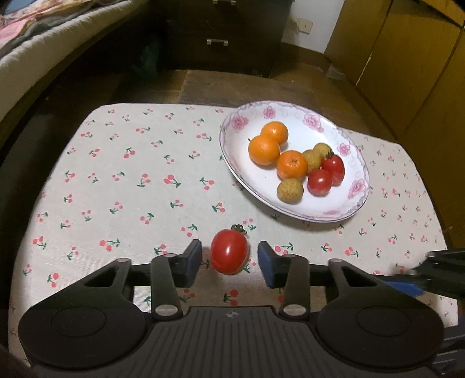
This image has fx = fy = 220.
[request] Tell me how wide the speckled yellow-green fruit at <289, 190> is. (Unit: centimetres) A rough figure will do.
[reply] Approx. 3 centimetres.
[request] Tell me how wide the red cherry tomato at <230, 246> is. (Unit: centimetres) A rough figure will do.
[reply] Approx. 3 centimetres.
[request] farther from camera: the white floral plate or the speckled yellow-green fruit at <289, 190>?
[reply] The white floral plate.
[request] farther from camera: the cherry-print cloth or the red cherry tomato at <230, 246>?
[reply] The cherry-print cloth.
